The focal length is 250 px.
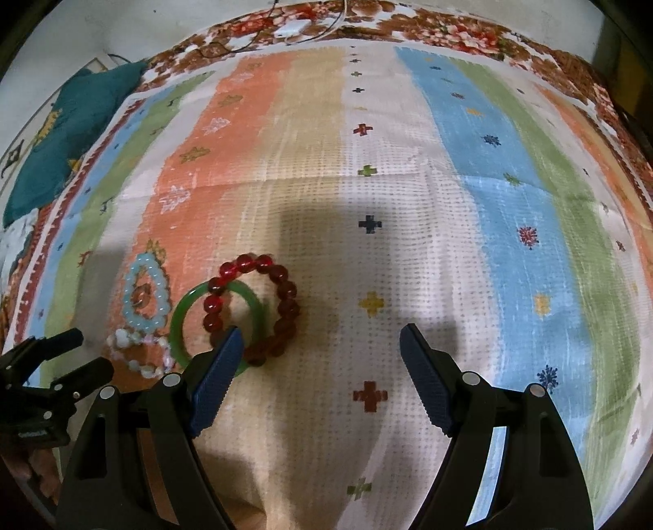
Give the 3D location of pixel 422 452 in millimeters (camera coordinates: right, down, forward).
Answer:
(55, 105, 105)

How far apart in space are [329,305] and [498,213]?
0.510ft

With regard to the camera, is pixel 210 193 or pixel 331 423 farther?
pixel 210 193

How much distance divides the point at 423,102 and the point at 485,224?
187 mm

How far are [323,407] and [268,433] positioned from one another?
0.038 m

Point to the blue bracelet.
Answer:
(130, 301)

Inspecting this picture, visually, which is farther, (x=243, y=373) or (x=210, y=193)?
(x=210, y=193)

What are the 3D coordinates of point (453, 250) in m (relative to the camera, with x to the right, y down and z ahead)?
(0.088, -0.011, 0.157)

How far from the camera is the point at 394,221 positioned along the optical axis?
17.3 cm

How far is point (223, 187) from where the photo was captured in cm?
21.1

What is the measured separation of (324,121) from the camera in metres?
0.239

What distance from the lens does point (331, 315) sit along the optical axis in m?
0.152

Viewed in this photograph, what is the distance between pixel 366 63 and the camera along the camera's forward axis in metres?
0.310

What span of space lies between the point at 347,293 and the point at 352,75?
0.331m

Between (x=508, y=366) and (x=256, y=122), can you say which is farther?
(x=256, y=122)

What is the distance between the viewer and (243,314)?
158 millimetres

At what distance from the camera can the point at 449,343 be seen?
0.133 metres

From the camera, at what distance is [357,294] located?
0.156 meters

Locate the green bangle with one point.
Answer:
(179, 314)
